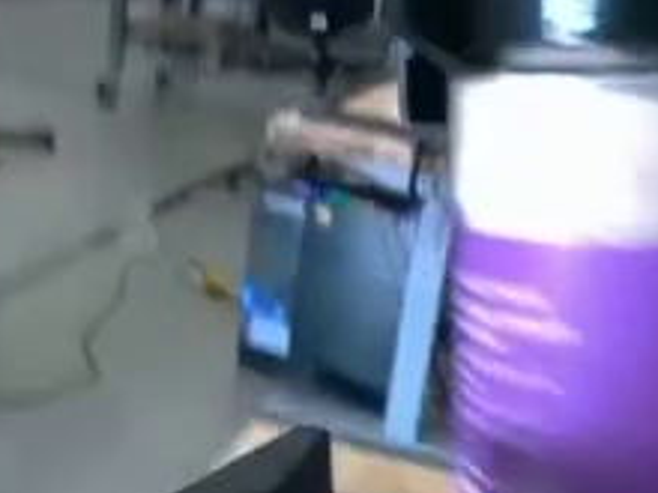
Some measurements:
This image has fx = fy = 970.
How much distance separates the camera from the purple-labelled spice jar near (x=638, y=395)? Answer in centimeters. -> 10.9 cm
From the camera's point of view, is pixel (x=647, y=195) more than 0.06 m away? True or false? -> true
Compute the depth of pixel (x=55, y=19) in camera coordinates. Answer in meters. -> 6.419 m
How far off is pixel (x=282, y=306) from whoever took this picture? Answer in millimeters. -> 2818 mm
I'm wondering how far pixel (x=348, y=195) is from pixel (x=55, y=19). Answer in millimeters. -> 4419 mm
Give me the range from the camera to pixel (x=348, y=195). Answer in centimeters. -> 254.0 cm
